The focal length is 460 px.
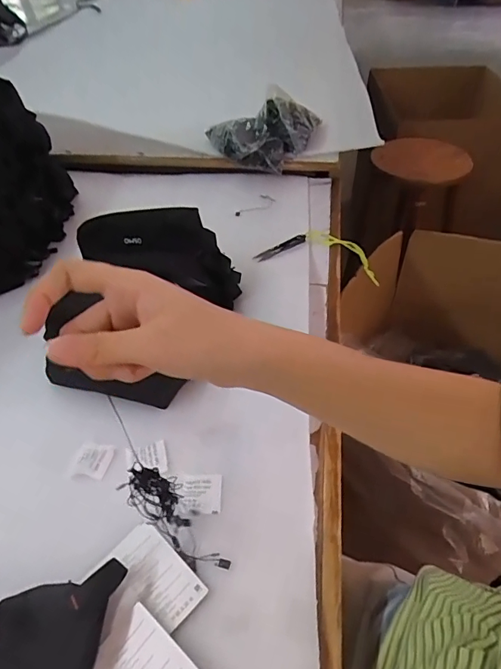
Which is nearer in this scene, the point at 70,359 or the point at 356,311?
the point at 70,359

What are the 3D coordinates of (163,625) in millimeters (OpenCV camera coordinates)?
(-72, 240, 379)

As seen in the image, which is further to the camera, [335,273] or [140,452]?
[335,273]

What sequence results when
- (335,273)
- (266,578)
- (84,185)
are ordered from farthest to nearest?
1. (84,185)
2. (335,273)
3. (266,578)

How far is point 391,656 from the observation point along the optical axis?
401mm

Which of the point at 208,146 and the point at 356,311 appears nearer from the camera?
the point at 208,146

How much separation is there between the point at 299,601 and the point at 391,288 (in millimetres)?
899

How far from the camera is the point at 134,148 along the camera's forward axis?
895 millimetres

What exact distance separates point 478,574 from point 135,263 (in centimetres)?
64.0

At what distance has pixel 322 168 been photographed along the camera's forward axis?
0.897m

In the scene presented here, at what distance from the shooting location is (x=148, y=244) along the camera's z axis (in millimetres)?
606

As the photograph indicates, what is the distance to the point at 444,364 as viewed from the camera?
126.0 centimetres

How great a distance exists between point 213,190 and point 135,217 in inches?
12.99

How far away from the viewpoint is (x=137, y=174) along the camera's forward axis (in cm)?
92.5

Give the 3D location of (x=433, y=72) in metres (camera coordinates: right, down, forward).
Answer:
(0.846, -1.207, 2.114)

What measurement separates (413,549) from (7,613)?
1.735 feet

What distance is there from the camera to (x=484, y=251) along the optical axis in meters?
1.032

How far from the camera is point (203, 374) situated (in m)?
0.257

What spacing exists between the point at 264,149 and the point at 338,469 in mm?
623

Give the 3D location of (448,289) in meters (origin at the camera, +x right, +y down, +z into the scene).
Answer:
(0.489, -0.111, 1.134)

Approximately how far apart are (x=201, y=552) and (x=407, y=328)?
3.107 feet

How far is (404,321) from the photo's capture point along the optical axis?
3.967 ft

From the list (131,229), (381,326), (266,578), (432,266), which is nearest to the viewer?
(266,578)
